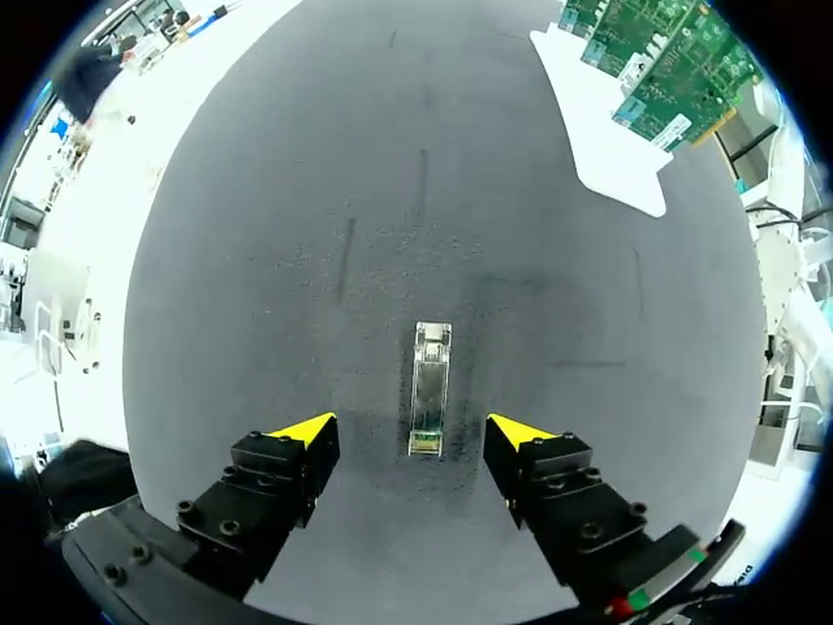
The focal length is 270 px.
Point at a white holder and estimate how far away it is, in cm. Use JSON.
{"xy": [603, 132], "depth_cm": 13.3}
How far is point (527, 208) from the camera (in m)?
0.126
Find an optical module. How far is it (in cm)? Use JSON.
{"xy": [428, 391], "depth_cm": 11.3}
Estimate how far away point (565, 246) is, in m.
0.124
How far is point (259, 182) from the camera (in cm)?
12.7
